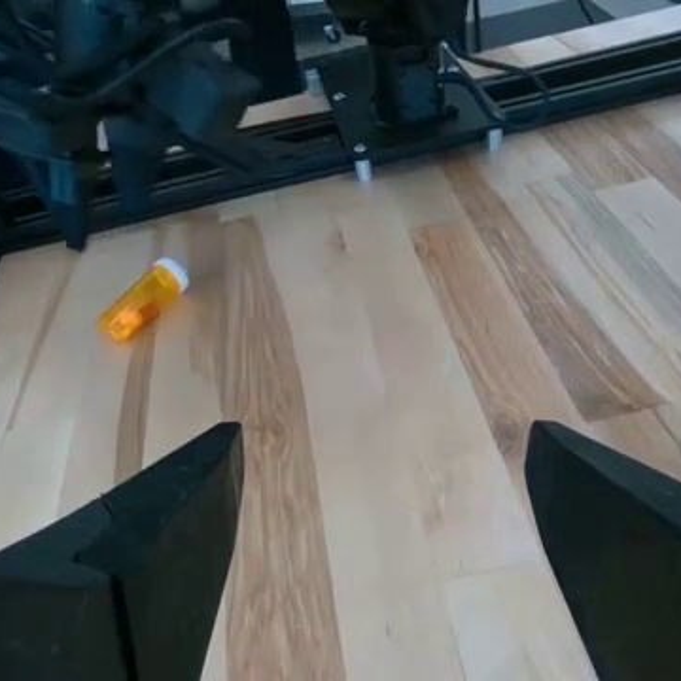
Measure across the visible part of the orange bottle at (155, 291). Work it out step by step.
Real size ≈ 7.0 cm
Opposite edges: (109, 338), (181, 265)
Apparent size = √((181 − 109)² + (338 − 265)²) = 103 px
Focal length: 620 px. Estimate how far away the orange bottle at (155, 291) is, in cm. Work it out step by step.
Distance from the camera = focal length × real size / apparent size = 620 × 7.0 / 103 = 42.1 cm
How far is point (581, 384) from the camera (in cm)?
31.1
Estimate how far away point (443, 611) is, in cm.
24.4
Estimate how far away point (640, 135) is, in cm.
46.7
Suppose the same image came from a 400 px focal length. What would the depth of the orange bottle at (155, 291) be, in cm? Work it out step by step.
Distance from the camera = focal length × real size / apparent size = 400 × 7.0 / 103 = 27.2 cm
